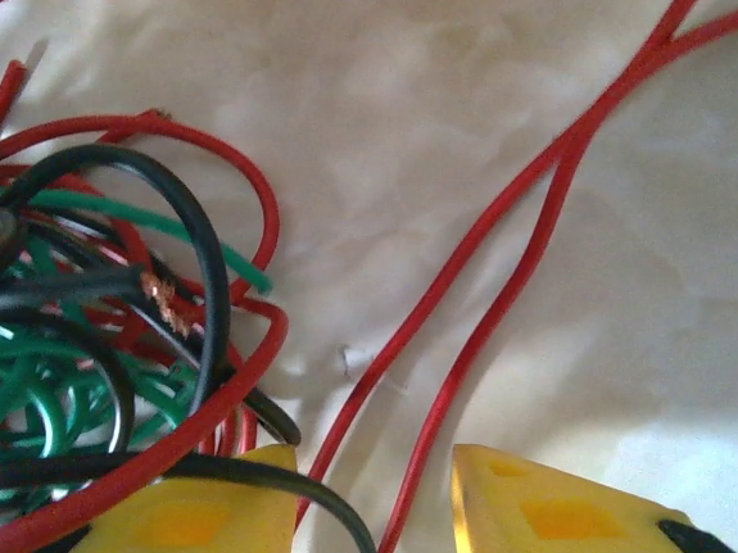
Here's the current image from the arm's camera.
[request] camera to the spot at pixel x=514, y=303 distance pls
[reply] 9.8 cm.
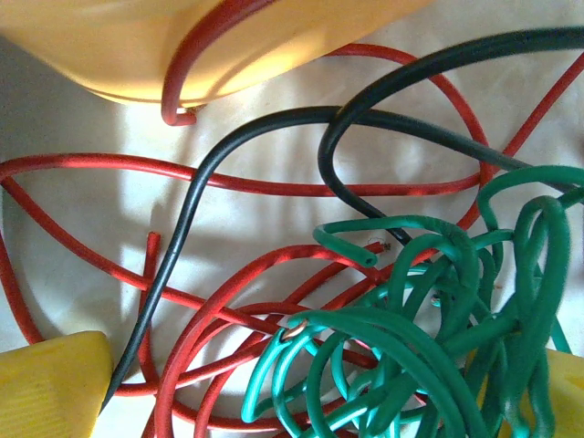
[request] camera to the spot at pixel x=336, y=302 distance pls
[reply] 9.9 cm.
